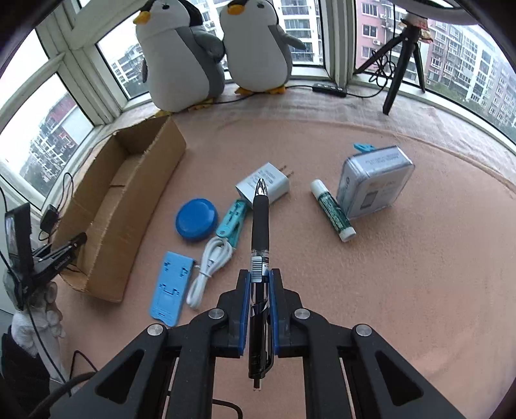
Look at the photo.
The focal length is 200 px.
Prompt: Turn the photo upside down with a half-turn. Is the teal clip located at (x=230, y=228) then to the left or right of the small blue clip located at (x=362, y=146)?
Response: right

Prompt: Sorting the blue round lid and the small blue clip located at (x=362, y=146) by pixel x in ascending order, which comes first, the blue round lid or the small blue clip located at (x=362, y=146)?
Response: the blue round lid

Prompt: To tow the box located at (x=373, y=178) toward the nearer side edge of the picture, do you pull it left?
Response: no

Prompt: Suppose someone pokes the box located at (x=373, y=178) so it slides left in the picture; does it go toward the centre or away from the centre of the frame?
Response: toward the centre

